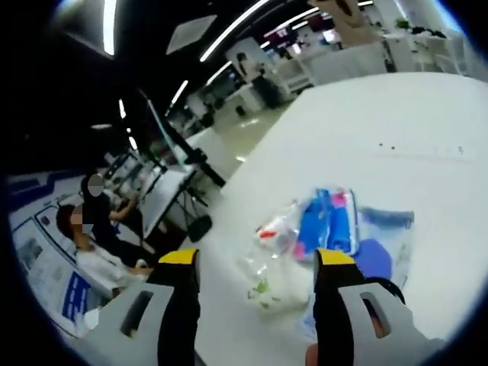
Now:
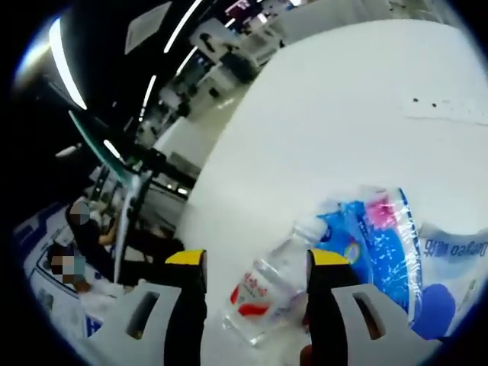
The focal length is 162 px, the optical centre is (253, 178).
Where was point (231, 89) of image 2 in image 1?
[258, 111]
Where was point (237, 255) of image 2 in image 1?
[255, 223]
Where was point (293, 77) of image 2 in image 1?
[310, 118]
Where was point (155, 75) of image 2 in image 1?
[187, 81]
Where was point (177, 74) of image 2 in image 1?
[207, 84]
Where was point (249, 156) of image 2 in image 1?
[272, 168]
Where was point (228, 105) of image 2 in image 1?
[250, 125]
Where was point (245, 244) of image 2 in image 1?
[262, 217]
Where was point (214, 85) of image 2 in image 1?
[242, 103]
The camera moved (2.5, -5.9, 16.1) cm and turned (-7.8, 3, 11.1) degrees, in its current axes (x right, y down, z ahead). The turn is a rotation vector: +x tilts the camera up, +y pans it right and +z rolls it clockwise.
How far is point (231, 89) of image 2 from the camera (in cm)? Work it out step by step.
In image 1: (258, 111)
Lens distortion: too large to triangulate
Depth: about 353.6 cm
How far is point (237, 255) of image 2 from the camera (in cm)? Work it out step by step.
In image 1: (255, 223)
Lens distortion: too large to triangulate
Depth: about 21.8 cm
